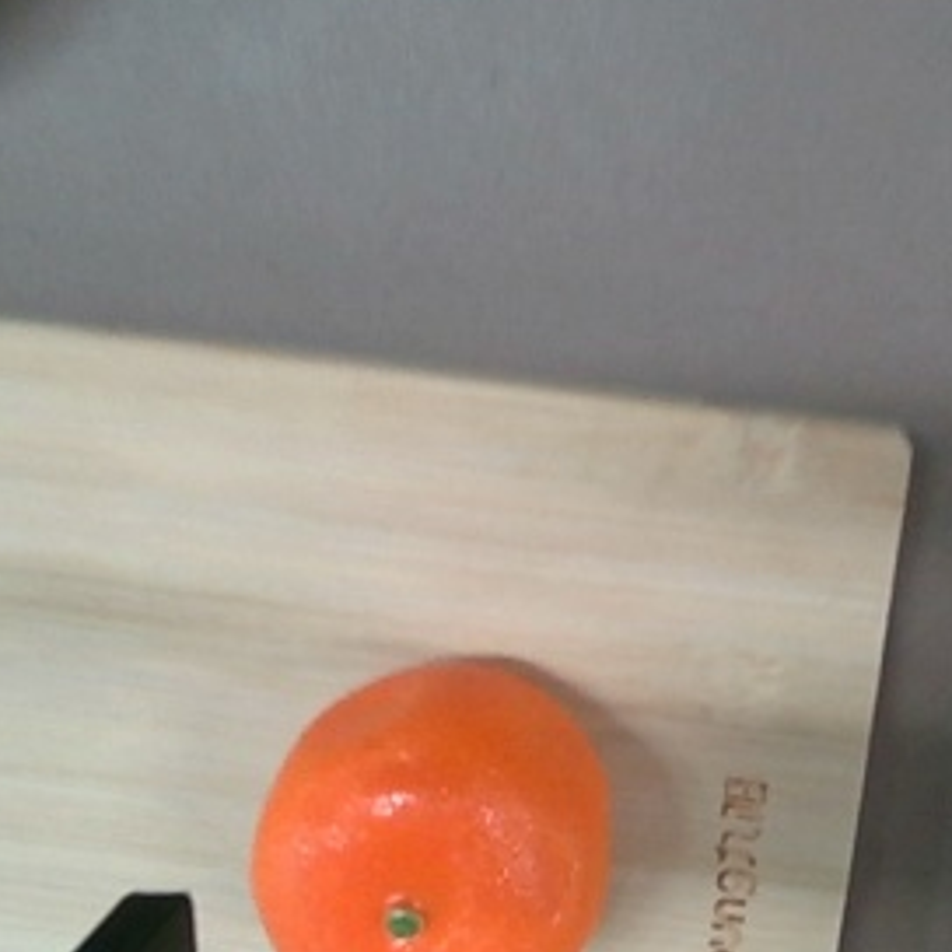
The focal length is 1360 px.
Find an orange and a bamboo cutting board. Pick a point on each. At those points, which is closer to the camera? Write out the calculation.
Orange: at (435, 820), depth ≈ 26.4 cm
Bamboo cutting board: at (92, 565), depth ≈ 31.4 cm
Depths: 26.4 < 31.4
Closer to the camera: orange
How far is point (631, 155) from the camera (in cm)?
30.7
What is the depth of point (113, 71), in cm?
30.8
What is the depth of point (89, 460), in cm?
31.0
